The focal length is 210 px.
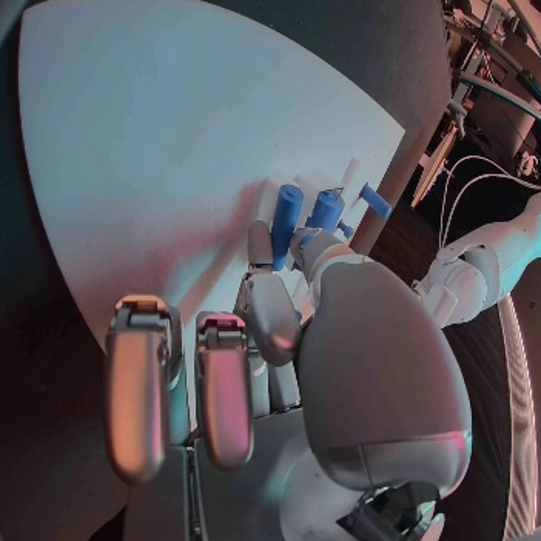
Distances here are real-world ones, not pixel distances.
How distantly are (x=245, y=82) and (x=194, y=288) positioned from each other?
101 millimetres

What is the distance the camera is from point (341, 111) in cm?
13.4

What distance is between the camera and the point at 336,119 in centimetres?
13.6

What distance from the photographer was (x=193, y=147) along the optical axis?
0.272 ft

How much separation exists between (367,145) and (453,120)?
1.515m

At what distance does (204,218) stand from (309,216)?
79 millimetres

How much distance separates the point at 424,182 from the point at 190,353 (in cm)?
179.5

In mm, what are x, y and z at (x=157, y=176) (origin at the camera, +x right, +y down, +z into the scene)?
(-48, -32, 79)

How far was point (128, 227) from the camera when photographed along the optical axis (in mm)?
80

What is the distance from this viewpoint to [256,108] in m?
0.092

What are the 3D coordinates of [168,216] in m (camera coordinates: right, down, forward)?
(-0.049, -0.021, 0.093)

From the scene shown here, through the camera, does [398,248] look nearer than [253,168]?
No

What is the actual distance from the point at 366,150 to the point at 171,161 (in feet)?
0.638

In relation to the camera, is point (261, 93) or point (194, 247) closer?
point (261, 93)

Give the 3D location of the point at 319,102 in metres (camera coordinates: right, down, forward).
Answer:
(0.029, -0.087, 0.115)

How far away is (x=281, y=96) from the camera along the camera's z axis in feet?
0.316

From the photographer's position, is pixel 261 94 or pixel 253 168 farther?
pixel 253 168

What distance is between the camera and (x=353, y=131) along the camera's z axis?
159 millimetres

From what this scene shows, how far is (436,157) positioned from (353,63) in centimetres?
159.4

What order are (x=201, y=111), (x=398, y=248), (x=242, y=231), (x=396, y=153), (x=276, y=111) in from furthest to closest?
(x=398, y=248), (x=396, y=153), (x=242, y=231), (x=276, y=111), (x=201, y=111)

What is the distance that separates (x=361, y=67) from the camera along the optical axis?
12.0cm

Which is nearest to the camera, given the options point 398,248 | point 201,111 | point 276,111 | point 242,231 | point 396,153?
point 201,111

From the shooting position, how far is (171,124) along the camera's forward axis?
71 millimetres
